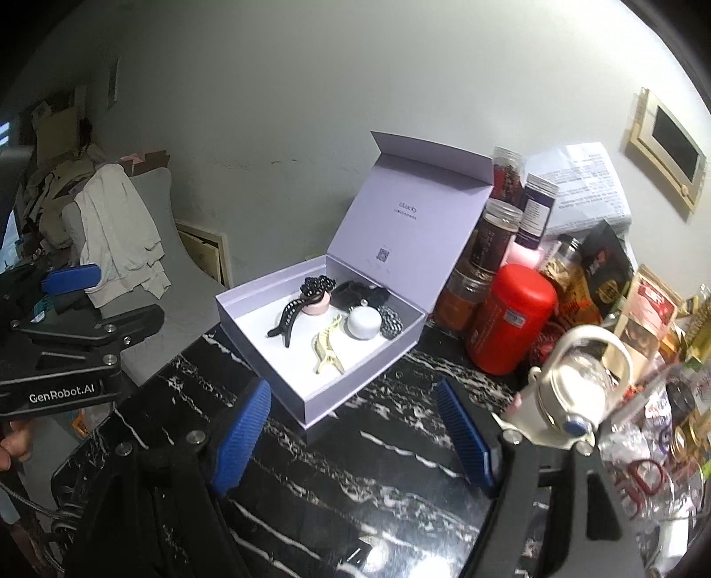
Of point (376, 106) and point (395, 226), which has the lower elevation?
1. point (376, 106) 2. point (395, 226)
2. point (395, 226)
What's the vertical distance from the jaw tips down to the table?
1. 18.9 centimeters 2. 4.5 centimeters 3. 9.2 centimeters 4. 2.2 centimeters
1. 18.9 centimeters
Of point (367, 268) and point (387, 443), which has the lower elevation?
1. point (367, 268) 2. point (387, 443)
2. point (387, 443)
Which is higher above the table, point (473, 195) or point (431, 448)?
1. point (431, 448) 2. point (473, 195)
2. point (473, 195)
